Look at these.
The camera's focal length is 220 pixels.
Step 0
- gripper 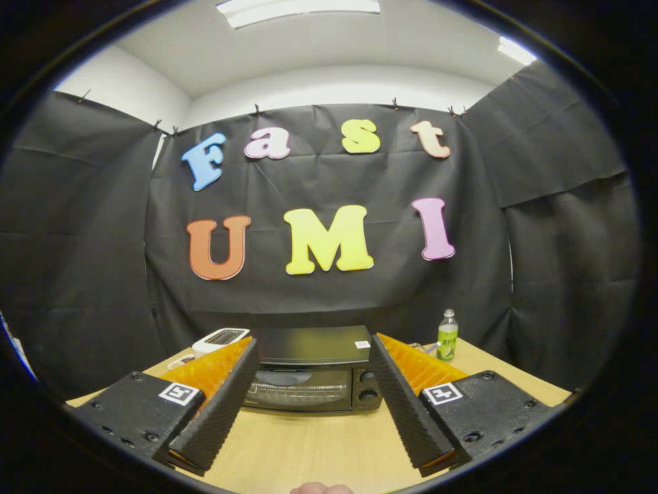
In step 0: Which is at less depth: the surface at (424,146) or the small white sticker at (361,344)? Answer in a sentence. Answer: Looking at the surface at (424,146) and the small white sticker at (361,344), what sits nearer the lens is the small white sticker at (361,344).
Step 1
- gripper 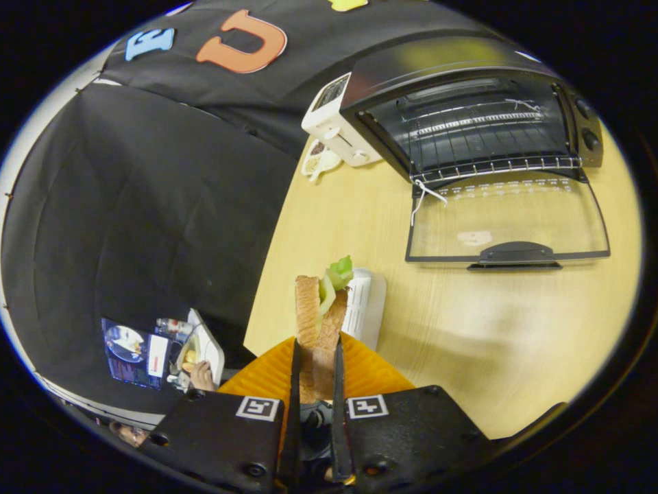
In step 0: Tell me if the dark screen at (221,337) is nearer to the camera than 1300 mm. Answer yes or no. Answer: Yes.
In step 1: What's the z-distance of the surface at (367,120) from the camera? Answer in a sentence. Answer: The distance between the lens and the surface at (367,120) is 218 mm.
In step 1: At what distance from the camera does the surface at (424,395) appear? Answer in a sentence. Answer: The picture puts the surface at (424,395) at a depth of 62 mm.
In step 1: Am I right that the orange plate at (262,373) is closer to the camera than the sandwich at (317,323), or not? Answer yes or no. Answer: Yes.
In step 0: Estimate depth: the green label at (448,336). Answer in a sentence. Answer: The range from the camera to the green label at (448,336) is 512 mm.
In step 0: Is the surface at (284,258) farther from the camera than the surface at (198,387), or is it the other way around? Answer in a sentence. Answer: Measured from the camera, the farther of the surface at (284,258) and the surface at (198,387) is the surface at (284,258).
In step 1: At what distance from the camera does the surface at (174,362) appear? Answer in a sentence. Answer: From the look of it, the surface at (174,362) is 618 mm from the camera.
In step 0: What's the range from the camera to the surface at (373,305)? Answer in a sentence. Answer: Looking through the camera, the surface at (373,305) is about 808 mm away.
